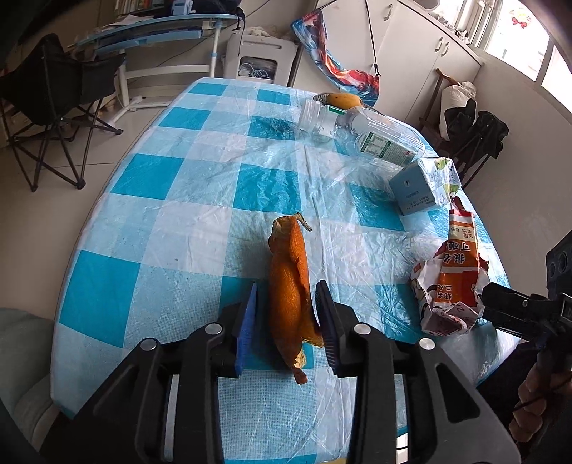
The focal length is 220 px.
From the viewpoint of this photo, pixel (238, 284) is 129 millimeters away.
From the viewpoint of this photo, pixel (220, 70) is 946 millimeters away.
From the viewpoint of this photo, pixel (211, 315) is 113 millimeters away.
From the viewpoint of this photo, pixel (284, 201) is 179 millimeters away.
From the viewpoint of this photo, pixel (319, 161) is 227 millimeters away.
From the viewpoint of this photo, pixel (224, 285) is 126 millimeters away.
